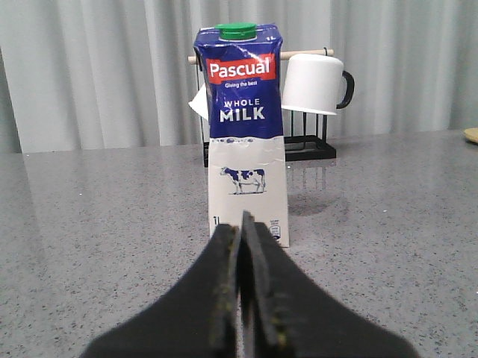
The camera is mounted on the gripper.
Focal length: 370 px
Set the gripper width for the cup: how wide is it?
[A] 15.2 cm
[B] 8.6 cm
B
